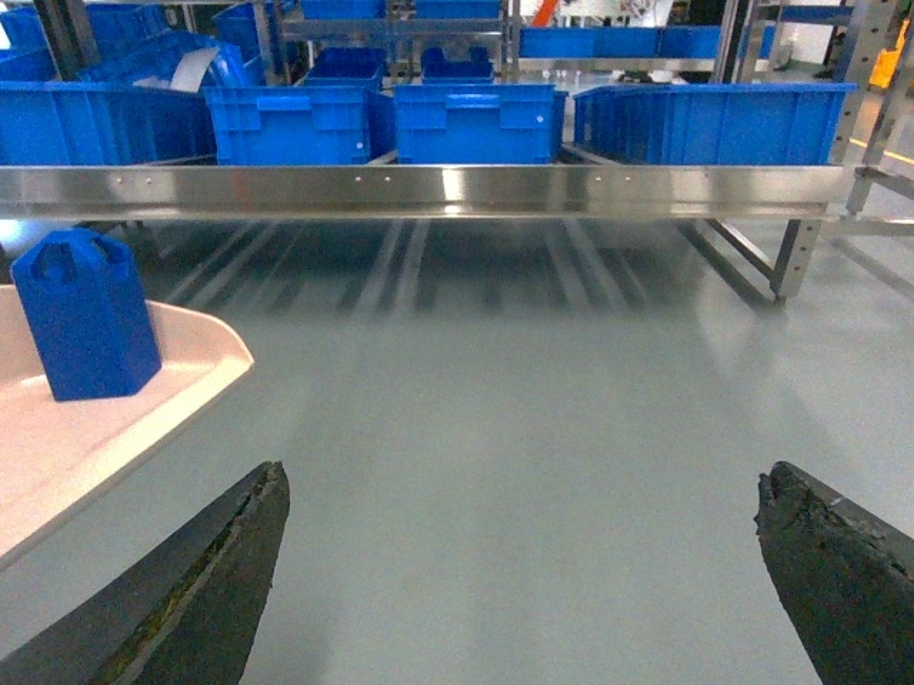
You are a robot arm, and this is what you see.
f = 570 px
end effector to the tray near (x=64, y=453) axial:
131 mm
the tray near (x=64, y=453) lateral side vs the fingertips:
left
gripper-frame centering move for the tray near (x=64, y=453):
left 205 mm / down 107 mm
